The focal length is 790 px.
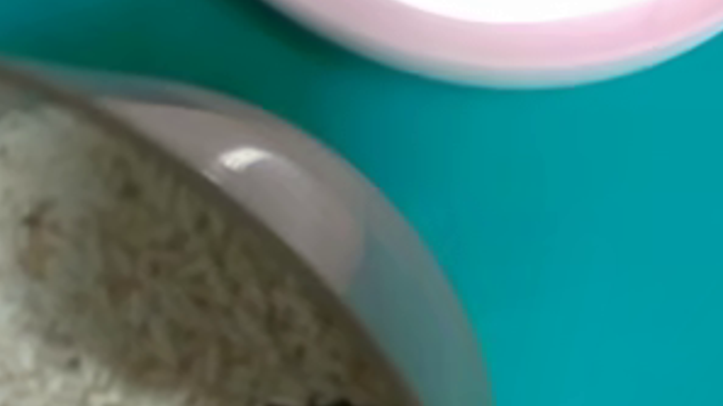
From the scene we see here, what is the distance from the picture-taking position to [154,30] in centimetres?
18.4

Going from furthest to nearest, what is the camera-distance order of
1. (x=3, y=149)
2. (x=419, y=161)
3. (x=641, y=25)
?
(x=419, y=161) → (x=641, y=25) → (x=3, y=149)

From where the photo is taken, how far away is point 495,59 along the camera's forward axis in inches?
6.67

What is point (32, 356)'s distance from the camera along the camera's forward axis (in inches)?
5.00

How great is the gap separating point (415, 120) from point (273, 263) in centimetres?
8.7

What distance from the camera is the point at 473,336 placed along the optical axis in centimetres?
20.2

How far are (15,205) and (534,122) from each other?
0.119 m

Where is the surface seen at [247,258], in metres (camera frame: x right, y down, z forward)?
(-0.015, 0.008, 0.114)

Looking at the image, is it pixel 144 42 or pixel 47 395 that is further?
pixel 144 42

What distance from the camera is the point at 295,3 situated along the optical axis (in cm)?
16.3

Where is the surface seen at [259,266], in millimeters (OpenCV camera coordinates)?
(-14, 9, 114)

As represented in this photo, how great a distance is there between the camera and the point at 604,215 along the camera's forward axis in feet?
0.656

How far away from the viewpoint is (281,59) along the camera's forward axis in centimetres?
18.7

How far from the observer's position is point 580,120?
194 millimetres

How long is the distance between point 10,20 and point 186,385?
0.329 feet

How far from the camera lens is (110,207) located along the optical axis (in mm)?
116

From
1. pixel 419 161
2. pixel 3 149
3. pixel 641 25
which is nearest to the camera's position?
pixel 3 149

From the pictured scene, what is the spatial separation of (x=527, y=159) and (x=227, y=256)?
0.335ft

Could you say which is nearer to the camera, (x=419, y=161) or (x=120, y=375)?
(x=120, y=375)

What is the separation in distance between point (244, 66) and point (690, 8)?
102 mm

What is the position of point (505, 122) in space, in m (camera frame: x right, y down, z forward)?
(0.036, -0.020, 0.193)

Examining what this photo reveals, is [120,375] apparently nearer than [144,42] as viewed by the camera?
Yes

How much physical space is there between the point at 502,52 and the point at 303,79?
4.7cm
